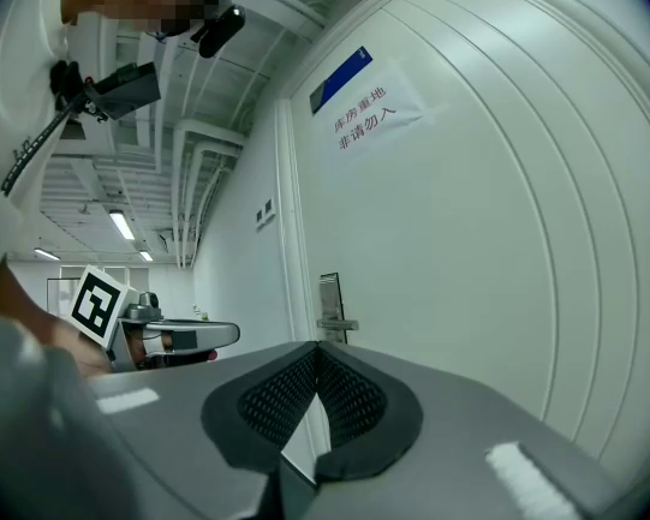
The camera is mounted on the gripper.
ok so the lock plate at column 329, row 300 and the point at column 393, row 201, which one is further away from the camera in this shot lock plate at column 329, row 300
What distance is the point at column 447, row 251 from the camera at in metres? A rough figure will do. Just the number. 0.29
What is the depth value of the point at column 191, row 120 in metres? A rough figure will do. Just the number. 0.84
